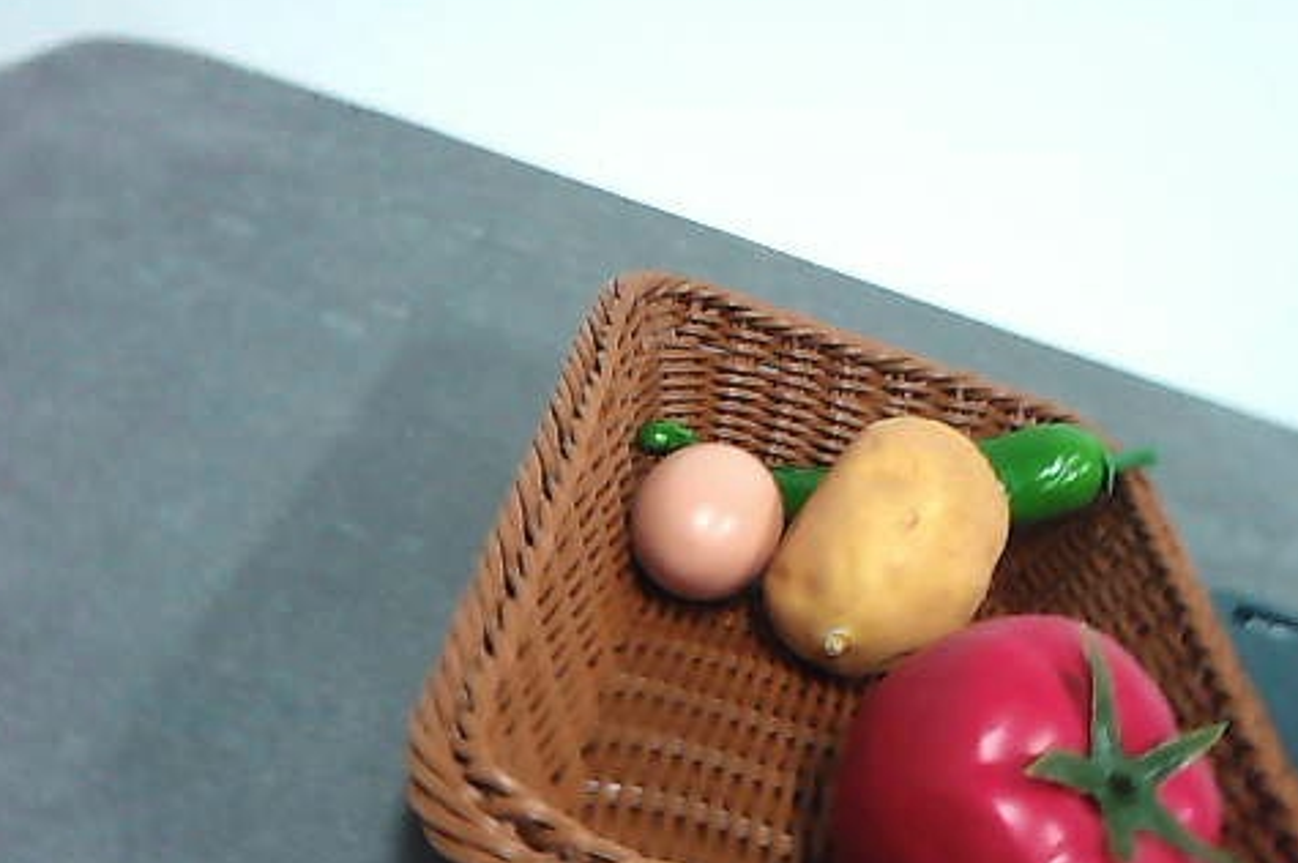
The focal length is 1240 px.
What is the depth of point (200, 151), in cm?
54.4
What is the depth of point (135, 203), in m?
0.48
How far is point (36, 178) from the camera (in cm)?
46.8
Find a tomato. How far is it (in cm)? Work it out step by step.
Location: (1023, 796)
Opposite edges: (850, 727), (1233, 857)
Size in the image = √((1233 - 850)² + (857 - 727)²) = 404 px
Physical size ≈ 8.1 cm
Depth = focal length × physical size / size in the image = 1240 × 8.1 / 404 = 24.9 cm
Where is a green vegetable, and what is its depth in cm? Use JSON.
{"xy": [1053, 468], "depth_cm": 41.0}
